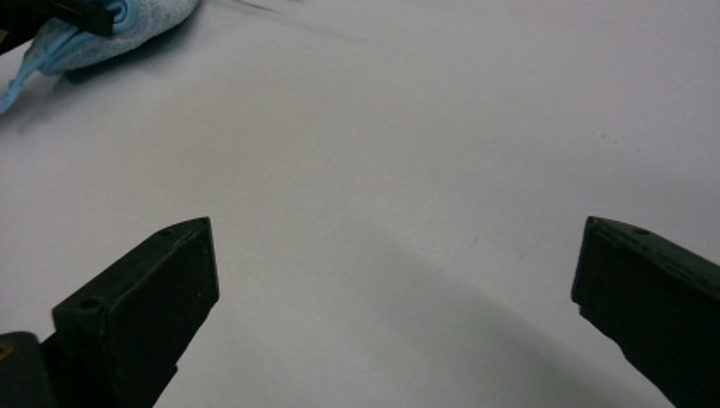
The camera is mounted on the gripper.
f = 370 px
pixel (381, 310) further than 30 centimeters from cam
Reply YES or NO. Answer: NO
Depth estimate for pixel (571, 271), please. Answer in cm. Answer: 13.7 centimeters
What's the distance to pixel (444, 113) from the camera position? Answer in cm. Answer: 20.5 centimeters
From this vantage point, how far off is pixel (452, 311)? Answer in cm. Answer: 13.8 centimeters
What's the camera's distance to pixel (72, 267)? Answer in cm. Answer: 20.3 centimeters
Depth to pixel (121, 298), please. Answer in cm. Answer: 5.9 centimeters
